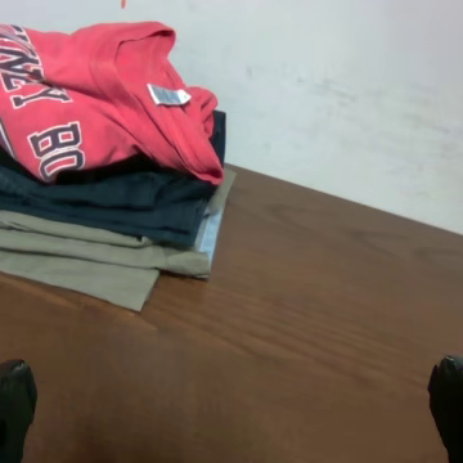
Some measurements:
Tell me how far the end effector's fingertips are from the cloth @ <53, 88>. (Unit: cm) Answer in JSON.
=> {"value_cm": 33.2}
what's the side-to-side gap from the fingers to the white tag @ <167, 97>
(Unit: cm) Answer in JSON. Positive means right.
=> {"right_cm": -6.1}
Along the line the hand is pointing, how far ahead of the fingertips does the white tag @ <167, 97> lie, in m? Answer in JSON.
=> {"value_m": 0.325}
